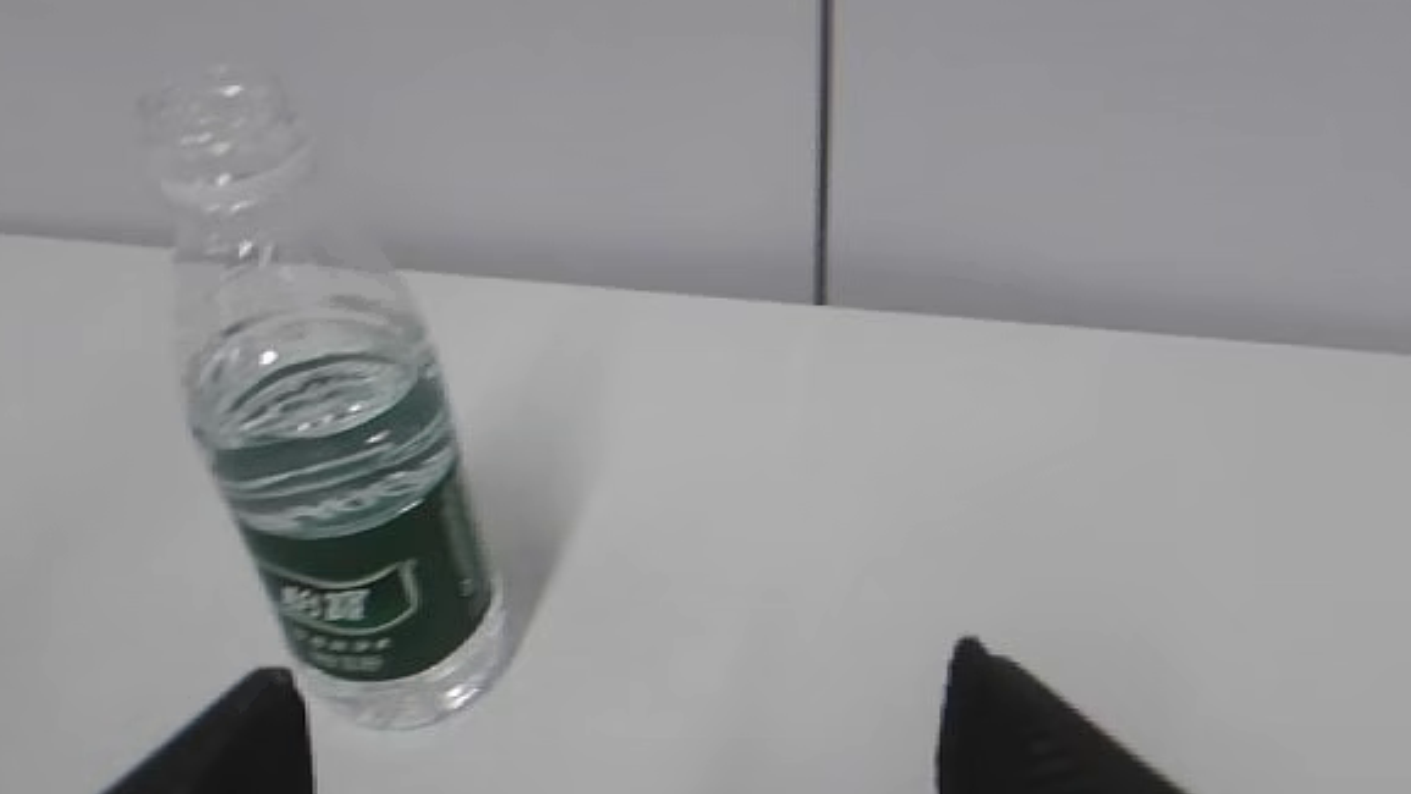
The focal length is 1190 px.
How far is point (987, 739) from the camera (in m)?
0.105
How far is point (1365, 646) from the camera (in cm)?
33.3
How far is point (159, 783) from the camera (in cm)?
9.2
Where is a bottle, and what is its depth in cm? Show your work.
Pixel: (335, 458)
Edges: (199, 444), (436, 353)
Size in pixels = sqrt((436 - 199)^2 + (444 - 353)^2) = 254 px
Real size: about 5.6 cm
Depth = focal length * real size / size in pixels = 1190 * 5.6 / 254 = 26.2 cm
